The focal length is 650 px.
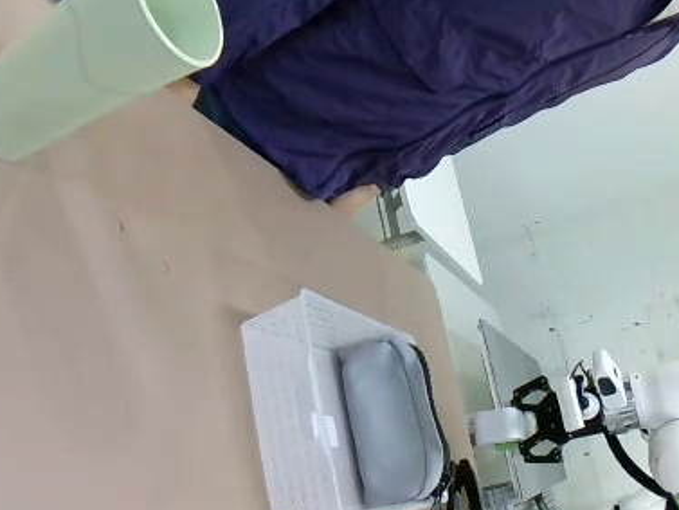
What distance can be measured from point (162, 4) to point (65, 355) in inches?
9.01

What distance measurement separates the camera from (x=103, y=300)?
0.450 metres

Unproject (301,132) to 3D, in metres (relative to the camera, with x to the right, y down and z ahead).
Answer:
(-0.047, -0.145, 0.767)

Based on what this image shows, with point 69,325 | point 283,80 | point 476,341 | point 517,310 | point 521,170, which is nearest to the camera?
point 69,325

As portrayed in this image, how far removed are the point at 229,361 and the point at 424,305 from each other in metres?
0.658

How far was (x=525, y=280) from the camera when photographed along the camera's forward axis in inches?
141.95

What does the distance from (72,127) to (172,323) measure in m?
0.192

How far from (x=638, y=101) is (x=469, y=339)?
1.436 metres

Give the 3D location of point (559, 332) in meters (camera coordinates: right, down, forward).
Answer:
(1.206, 0.418, 3.431)

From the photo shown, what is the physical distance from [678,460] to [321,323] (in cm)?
53.3

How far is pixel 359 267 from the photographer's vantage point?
933 millimetres

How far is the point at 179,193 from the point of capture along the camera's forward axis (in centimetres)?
57.8

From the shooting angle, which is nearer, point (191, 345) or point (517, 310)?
point (191, 345)

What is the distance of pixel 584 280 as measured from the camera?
3463 millimetres

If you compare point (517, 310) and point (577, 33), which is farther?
point (517, 310)

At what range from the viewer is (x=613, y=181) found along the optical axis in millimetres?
3267

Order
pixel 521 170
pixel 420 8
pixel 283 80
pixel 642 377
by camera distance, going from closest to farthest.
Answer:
pixel 420 8, pixel 283 80, pixel 642 377, pixel 521 170

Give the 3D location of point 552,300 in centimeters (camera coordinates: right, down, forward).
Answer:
(118.4, 24.2, 350.6)

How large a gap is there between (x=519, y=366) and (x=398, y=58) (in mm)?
1741

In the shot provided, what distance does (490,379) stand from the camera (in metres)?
1.858

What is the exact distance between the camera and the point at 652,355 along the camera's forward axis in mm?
3180

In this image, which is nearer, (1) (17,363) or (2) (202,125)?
(1) (17,363)

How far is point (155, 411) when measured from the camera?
1.514 feet
